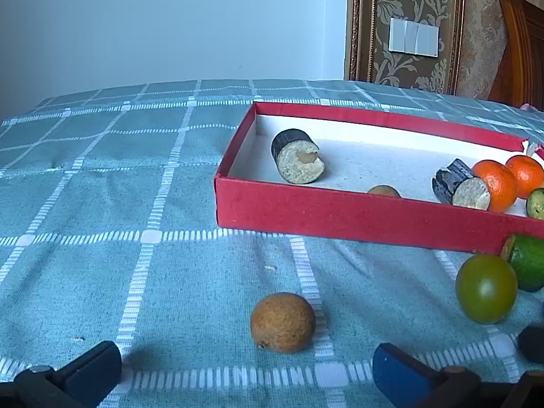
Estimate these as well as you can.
* **distance camera to the green tomato at column 485, row 282:** 159 mm
* **distance camera to the brown round fruit at column 283, row 321:** 151 mm
* **the brown round fruit at column 283, row 321 width across:** 26 mm
